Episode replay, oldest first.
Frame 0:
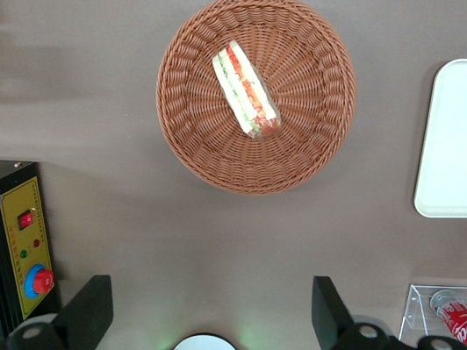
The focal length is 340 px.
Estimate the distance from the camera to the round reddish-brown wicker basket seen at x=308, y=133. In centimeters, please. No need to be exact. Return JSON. {"value_cm": 55}
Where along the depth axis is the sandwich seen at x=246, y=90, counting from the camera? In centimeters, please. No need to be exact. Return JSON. {"value_cm": 45}
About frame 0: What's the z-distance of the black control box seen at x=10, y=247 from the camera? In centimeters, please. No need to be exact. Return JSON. {"value_cm": 54}
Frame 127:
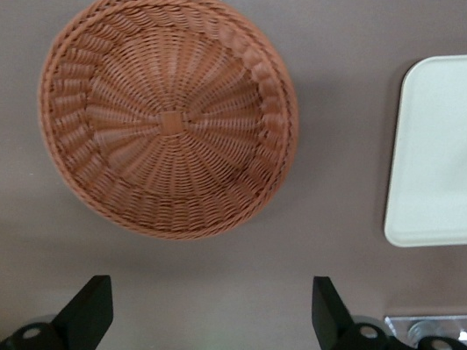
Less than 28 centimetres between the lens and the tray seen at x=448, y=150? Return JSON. {"value": false}
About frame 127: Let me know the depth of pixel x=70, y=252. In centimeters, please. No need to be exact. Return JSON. {"value_cm": 53}
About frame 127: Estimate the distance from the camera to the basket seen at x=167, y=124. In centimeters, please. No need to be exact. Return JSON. {"value_cm": 43}
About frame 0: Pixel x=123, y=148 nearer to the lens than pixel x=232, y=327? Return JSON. {"value": true}
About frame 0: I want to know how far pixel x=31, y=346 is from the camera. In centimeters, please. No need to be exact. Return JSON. {"value_cm": 10}
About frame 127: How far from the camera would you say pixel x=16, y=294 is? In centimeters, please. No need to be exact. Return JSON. {"value_cm": 56}
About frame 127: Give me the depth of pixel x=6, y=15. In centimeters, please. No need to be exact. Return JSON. {"value_cm": 39}
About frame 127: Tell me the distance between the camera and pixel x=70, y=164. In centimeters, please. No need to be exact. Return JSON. {"value_cm": 42}
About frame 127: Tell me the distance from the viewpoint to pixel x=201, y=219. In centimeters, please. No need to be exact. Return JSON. {"value_cm": 45}
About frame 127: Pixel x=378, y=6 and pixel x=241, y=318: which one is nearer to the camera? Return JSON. {"value": "pixel x=378, y=6"}
